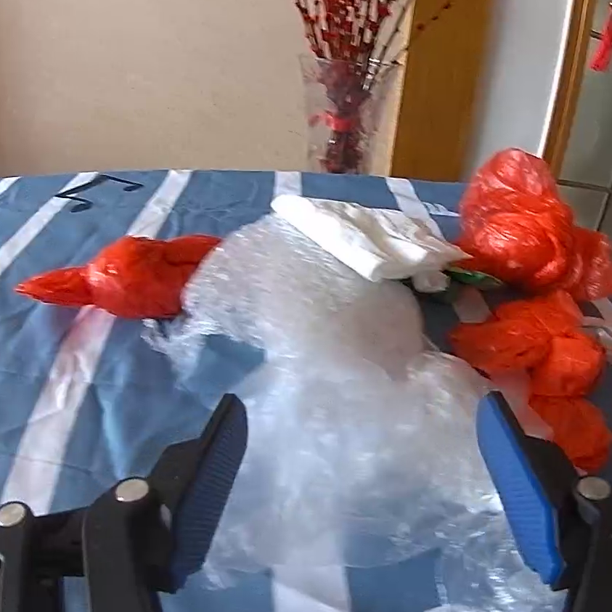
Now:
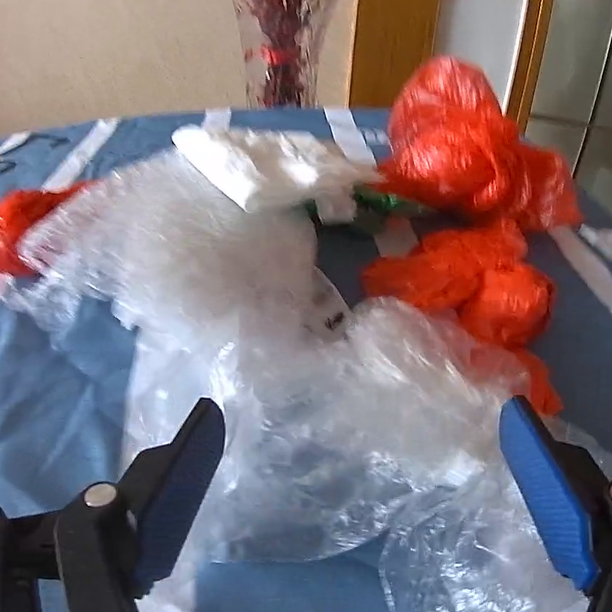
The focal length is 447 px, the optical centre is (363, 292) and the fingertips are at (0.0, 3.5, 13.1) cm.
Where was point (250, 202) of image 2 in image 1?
[374, 273]
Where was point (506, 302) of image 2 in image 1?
[571, 363]
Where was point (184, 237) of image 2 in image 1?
[313, 299]
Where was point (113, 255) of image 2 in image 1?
[247, 310]
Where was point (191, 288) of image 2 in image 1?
[321, 344]
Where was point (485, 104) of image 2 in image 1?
[547, 192]
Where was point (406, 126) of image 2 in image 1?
[477, 207]
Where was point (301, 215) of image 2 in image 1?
[403, 285]
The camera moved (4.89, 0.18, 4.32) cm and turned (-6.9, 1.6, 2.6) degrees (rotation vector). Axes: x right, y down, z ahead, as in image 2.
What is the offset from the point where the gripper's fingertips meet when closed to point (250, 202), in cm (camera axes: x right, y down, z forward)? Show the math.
In image 1: (374, 273)
Lens distortion: small
Without the rotation = (374, 273) rotated by (6.9, -1.6, -2.6) degrees = (359, 218)
Shift in x = 359 - 250 = 109 px
Pixels from centre = 359 - 363 = -4 px
Depth = (focal length * move right - pixels from centre * move ahead) / shift = (447 * 4.89 - (-4) * 4.32) / 109 = (2185.83 - (-17.28)) / 109 = 2203.11 / 109 = 20.2 cm
Right of the camera: about -5.3 cm
Down from the camera: about -4.3 cm
Offset = (right, down, depth) - fingertips = (-5.3, -4.3, 20.2) - (0.0, 3.5, 13.1) = (-5.3, -7.8, 7.1) cm
Between the fingers? no
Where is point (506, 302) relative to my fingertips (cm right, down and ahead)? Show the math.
In image 1: (571, 363)
Lens distortion: too large to triangulate
Depth by eye: about 19.4 cm
Right of the camera: about 6.4 cm
Down from the camera: about 0.4 cm
Offset = (right, down, depth) - fingertips = (6.4, 0.4, 19.4) - (0.0, 3.5, 13.1) = (6.4, -3.1, 6.3) cm
Between the fingers? no
